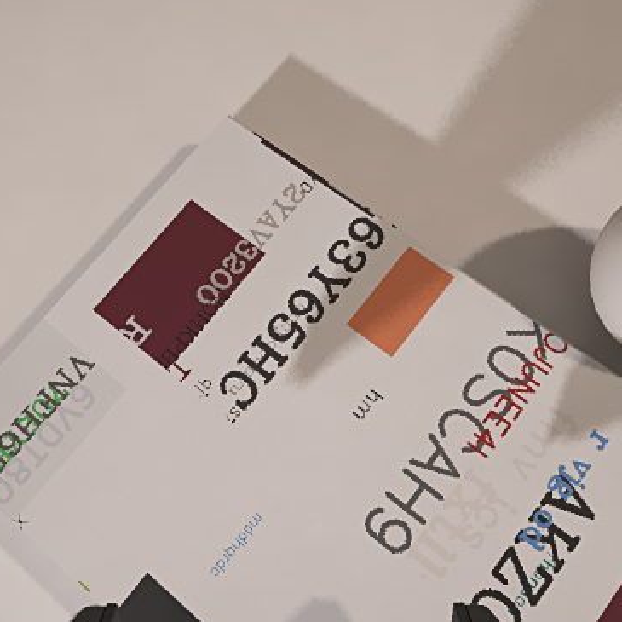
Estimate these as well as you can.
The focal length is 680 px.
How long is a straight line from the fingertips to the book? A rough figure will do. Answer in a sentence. That's about 0.04 m.
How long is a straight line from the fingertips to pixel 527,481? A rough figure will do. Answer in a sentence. That's about 0.07 m.
